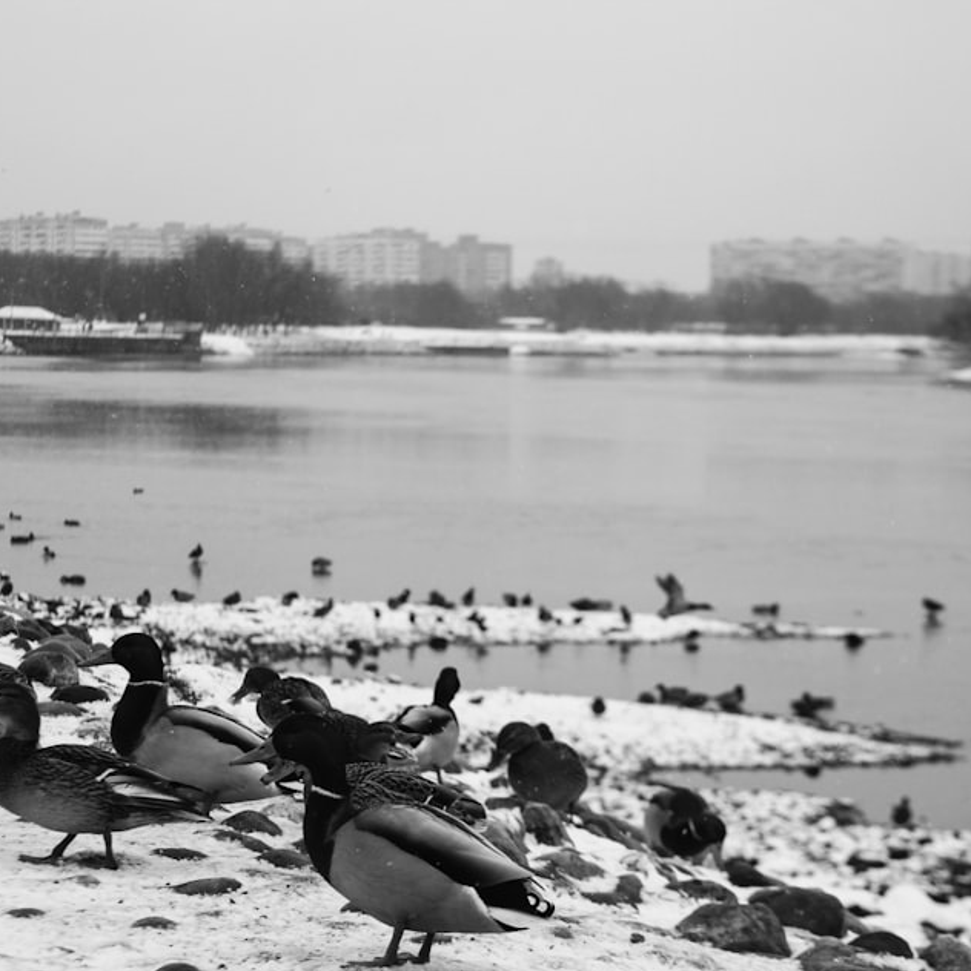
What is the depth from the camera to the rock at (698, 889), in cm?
728.1
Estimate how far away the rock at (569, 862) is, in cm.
703.9
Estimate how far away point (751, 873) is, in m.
8.469
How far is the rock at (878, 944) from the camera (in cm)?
643.8
